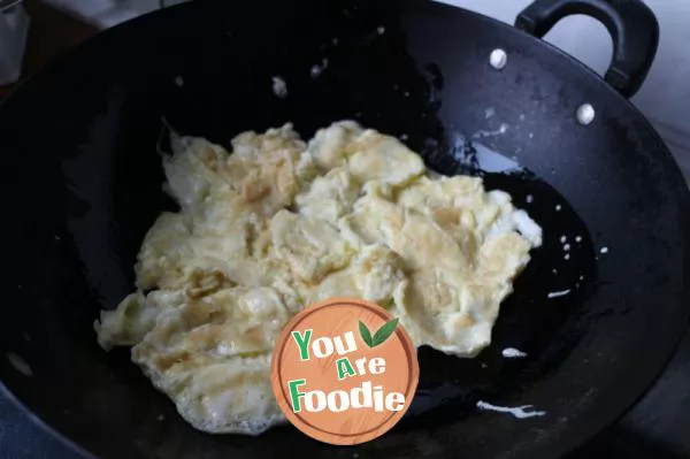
> i need the depth for the point at 31,217
I need it in centimetres.
~48.4 centimeters
> How far is the scrambled egg @ 306,259 from where the picture was taken (centimetres)?
~50.9 centimeters
> Along the viewing direction, how far away is the point at 63,97 (centimetres)?
~51.1 centimeters
> Tell me the distance from the viewpoint to the point at 205,22. I need it in centimetres.
~54.9 centimeters
> Find the depth of the point at 519,338. I need it in centimetres.
~50.2 centimeters
